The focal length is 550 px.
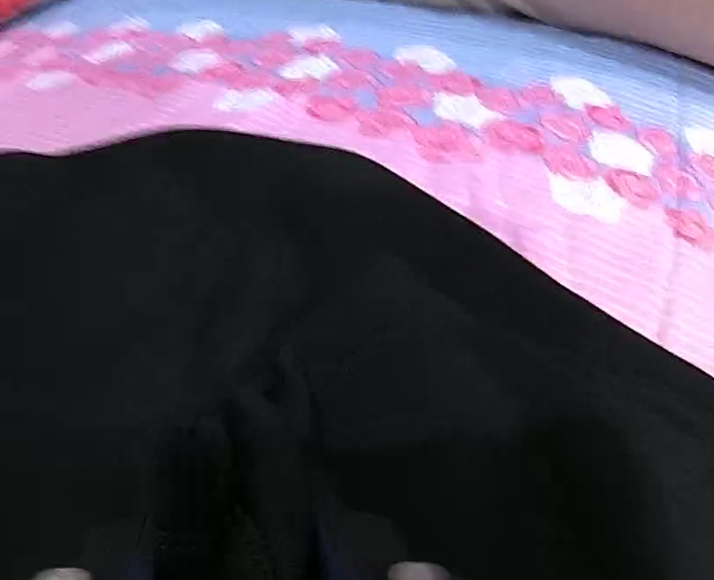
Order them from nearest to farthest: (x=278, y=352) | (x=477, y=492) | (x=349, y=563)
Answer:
(x=349, y=563) → (x=477, y=492) → (x=278, y=352)

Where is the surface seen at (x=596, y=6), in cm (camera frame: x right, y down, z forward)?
(16.9, -18.7, 30.4)

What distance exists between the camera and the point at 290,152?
0.747 ft

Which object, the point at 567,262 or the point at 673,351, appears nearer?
the point at 673,351

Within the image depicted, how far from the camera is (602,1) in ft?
0.970

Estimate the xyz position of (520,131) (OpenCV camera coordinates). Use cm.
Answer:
(9.3, -8.7, 28.5)

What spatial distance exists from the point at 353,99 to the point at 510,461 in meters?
0.237

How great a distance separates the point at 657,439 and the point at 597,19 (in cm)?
29.9

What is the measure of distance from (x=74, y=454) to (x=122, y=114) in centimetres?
25.8

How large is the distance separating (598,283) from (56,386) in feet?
0.649

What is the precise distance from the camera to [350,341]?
161 mm

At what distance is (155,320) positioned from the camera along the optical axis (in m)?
0.166

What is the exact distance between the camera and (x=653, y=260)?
0.212 metres

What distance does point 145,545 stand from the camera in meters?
0.083

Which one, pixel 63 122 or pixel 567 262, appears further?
pixel 63 122

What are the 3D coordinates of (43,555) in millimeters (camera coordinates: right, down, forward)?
(-75, 65, 106)

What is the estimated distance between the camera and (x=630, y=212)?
236 millimetres

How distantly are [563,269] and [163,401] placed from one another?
6.15 inches

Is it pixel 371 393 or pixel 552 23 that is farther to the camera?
pixel 552 23

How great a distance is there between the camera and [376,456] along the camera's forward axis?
13.6 centimetres

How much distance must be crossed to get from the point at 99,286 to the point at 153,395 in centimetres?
5.8

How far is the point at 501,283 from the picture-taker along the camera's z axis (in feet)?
0.600

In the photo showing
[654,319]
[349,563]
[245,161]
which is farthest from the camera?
[245,161]
